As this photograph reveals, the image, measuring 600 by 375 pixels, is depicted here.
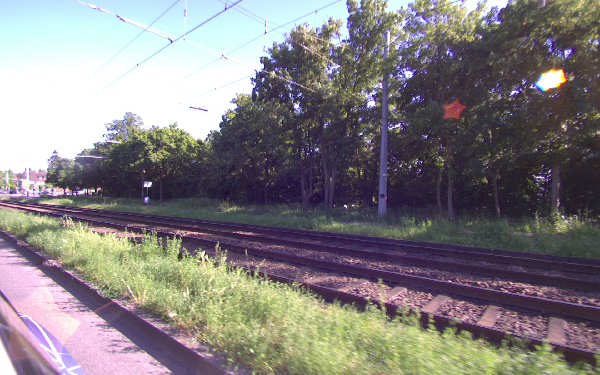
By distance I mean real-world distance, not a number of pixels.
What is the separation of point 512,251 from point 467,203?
15206mm

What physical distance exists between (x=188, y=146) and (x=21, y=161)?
2167 centimetres

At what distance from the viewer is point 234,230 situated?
43.1ft

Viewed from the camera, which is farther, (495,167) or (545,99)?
(495,167)

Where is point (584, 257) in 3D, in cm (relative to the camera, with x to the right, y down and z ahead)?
(626, 149, 674)

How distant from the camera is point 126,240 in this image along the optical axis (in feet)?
35.5

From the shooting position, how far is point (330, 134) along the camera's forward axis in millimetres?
21385

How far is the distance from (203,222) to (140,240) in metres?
5.19

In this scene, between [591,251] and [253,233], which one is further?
[253,233]

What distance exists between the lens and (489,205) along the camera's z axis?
2095cm

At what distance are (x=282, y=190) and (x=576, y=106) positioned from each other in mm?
26223

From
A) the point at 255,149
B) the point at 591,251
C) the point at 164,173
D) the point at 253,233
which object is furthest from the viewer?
the point at 164,173

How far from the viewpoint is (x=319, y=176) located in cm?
3003

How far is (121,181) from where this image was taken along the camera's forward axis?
182ft

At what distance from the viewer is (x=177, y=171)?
53347mm

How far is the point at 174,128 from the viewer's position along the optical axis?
47666 mm

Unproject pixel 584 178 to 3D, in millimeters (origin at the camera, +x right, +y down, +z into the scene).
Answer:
(16369, -424, 17647)

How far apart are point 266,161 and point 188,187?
70.8 feet

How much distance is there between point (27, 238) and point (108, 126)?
54.8 metres

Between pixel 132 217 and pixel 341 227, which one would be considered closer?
pixel 341 227

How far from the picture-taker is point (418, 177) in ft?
90.0

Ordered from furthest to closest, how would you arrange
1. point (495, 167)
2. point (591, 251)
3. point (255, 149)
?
1. point (255, 149)
2. point (495, 167)
3. point (591, 251)

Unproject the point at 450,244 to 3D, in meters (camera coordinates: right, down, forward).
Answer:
(4.23, 1.55, 8.49)
